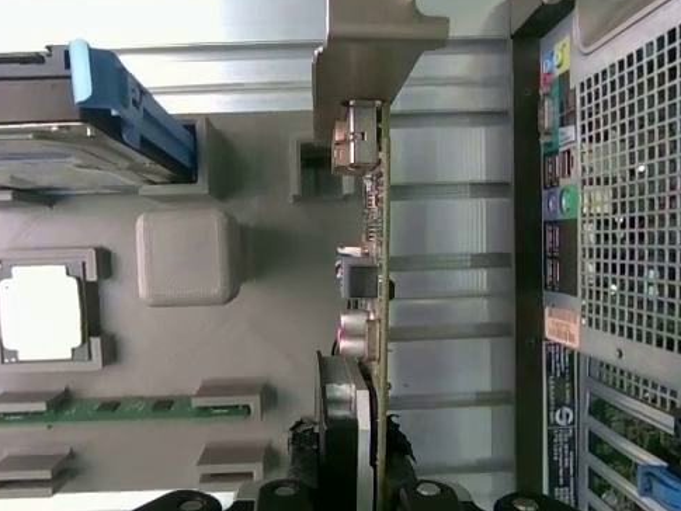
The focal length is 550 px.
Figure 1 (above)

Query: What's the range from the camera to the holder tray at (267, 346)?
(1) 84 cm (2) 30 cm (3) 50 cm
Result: 2
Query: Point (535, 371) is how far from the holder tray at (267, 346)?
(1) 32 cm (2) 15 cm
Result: 2
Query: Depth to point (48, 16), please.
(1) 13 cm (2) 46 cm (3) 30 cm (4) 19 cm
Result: 3
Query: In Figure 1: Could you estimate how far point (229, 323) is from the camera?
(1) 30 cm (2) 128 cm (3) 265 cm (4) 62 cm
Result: 1
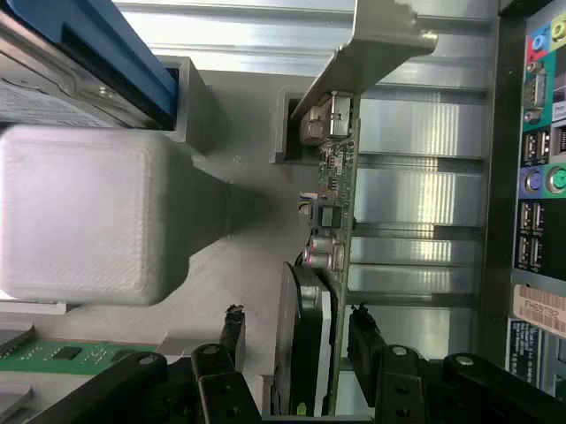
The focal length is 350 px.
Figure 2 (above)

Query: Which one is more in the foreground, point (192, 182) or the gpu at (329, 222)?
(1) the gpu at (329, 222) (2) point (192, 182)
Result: 2
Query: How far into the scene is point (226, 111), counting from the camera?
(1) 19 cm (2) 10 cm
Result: 1
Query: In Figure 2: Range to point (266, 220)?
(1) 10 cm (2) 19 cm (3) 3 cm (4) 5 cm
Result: 2
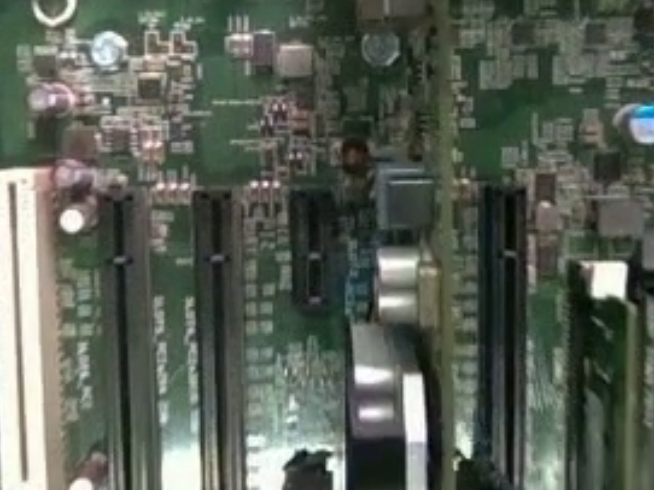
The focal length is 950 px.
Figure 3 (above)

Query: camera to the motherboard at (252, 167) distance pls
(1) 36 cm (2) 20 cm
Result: 2
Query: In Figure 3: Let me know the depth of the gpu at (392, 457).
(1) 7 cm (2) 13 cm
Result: 2
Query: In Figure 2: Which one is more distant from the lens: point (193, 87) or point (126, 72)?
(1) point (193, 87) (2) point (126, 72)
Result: 1
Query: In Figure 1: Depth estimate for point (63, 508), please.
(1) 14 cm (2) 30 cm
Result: 2
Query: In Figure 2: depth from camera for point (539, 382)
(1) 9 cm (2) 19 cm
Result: 2
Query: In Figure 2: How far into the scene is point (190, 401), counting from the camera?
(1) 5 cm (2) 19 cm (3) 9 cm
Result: 3
